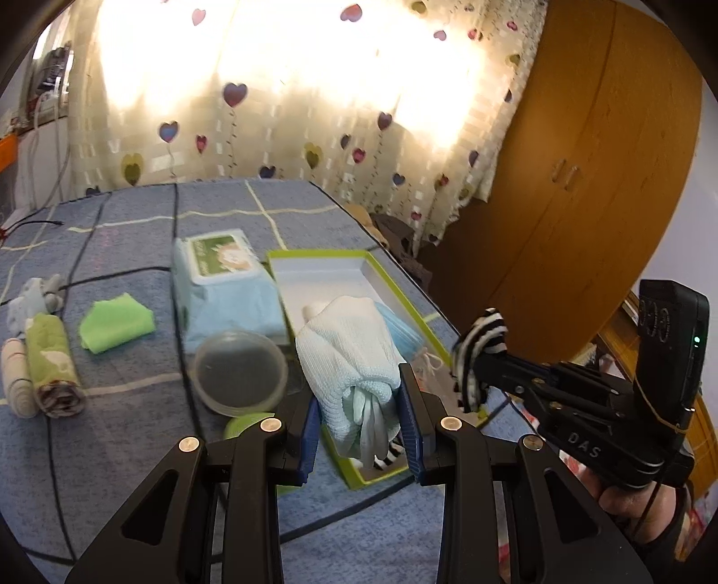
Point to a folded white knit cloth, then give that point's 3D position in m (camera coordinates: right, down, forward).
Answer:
(346, 346), at (-0.004, 0.017, 0.102)

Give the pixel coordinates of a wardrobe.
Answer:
(584, 180)

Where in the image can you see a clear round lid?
(240,373)

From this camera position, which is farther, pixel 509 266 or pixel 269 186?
pixel 509 266

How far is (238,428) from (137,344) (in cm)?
16.1

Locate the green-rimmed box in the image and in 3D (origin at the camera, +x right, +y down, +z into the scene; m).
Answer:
(314, 257), at (-0.056, -0.059, 0.363)

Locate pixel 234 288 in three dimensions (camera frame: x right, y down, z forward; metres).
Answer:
(-0.104, -0.011, 0.218)

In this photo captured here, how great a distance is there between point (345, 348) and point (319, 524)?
0.161m

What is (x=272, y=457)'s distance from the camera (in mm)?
67

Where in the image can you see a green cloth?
(117, 321)

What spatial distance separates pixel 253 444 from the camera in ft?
0.220

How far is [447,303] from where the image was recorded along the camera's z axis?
115.9cm

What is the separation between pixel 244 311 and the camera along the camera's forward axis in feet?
0.731

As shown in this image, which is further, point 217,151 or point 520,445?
point 217,151

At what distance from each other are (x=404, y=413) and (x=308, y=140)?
73.9 cm

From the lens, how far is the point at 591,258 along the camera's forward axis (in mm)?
637

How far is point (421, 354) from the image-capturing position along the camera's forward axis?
11.97 inches

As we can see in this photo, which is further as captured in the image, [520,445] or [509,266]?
[509,266]

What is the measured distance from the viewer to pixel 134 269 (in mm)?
266

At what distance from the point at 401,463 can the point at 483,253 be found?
95.0 centimetres

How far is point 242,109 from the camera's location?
0.496 metres

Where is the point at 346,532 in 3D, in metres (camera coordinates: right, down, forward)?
(-0.008, 0.175, 0.156)
